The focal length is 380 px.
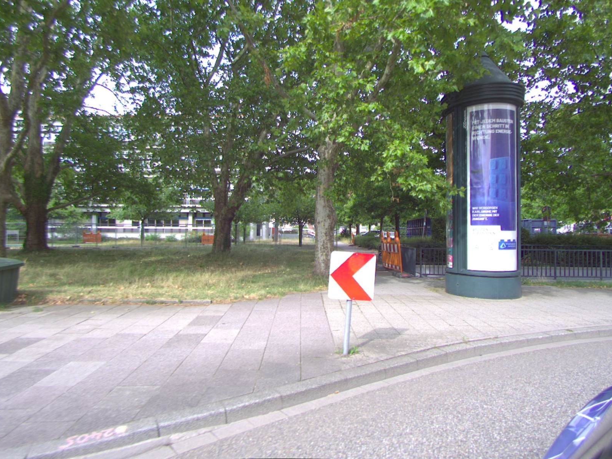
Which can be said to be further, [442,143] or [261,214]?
[261,214]

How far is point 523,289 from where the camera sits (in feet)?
29.5

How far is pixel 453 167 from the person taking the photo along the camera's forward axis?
876cm

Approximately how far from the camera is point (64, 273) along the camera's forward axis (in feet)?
30.7

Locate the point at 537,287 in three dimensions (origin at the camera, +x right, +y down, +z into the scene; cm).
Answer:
(563, 135, 962)

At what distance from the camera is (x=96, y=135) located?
25484 mm

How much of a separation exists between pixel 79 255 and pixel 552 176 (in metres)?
22.5

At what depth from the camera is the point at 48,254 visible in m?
18.6

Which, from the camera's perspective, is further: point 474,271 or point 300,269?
point 300,269

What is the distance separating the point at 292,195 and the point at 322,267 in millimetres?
18623

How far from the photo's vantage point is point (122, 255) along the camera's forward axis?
762 inches

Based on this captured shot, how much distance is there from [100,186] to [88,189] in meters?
1.63

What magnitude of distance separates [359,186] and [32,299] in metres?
20.1

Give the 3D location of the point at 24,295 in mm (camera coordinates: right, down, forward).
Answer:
(-5158, 1157, 6682)

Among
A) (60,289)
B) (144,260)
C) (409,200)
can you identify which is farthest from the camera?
(409,200)

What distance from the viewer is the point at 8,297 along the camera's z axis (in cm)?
638

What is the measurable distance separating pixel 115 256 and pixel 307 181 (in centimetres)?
1291

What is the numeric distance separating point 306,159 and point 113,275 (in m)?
13.7

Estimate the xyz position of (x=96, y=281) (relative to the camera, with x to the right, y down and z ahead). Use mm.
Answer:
(-4970, 1191, 8740)

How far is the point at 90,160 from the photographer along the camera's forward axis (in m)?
21.0

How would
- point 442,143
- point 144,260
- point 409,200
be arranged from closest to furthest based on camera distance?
point 442,143
point 144,260
point 409,200

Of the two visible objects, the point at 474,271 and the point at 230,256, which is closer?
the point at 474,271

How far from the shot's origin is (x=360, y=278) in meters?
11.2
